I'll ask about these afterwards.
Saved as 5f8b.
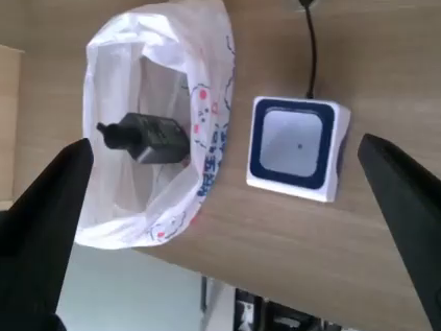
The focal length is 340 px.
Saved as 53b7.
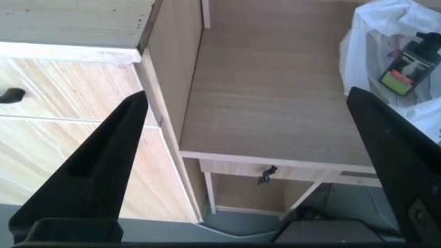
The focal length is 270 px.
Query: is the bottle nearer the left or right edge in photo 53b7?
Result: Right.
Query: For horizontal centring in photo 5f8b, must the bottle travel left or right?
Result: Right.
